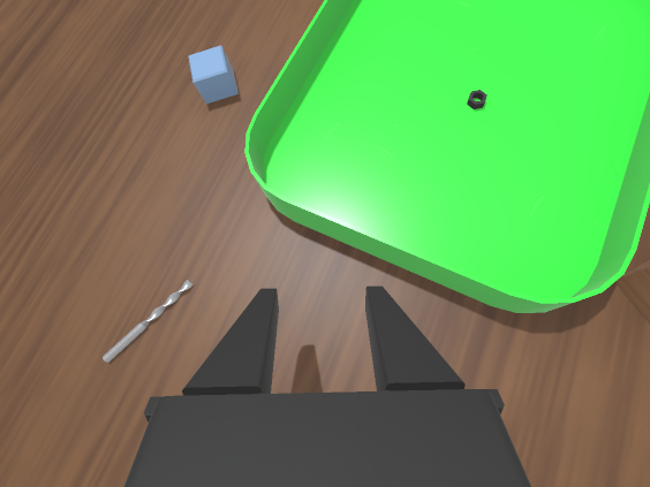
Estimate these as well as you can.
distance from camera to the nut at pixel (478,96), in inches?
9.1 in
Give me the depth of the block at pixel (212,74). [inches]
9.5 in
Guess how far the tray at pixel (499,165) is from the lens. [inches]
8.6 in
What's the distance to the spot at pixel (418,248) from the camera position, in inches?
8.3 in
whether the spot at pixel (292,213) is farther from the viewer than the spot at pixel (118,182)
Nope
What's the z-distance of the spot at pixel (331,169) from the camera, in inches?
9.1 in
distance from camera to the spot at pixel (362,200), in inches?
8.8 in
